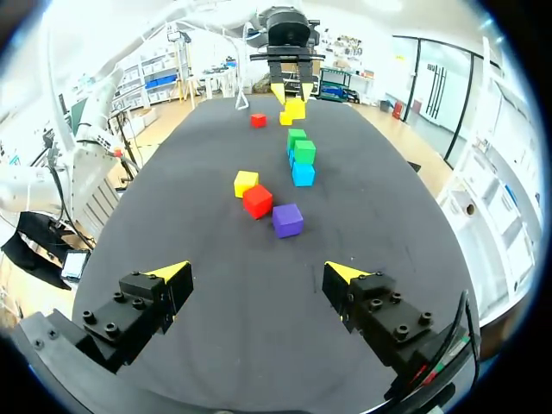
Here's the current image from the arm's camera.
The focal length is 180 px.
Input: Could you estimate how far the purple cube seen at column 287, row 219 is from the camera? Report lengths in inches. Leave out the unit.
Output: 8.5
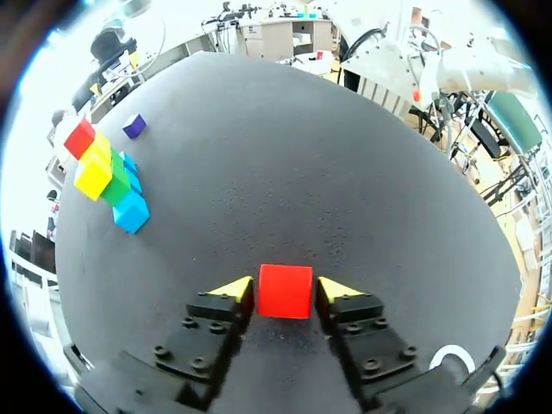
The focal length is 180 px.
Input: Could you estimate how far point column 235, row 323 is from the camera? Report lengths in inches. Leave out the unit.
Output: 2.9
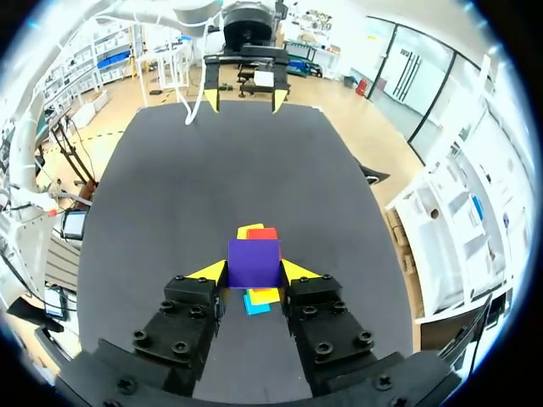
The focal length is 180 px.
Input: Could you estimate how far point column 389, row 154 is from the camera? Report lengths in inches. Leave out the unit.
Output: 78.5
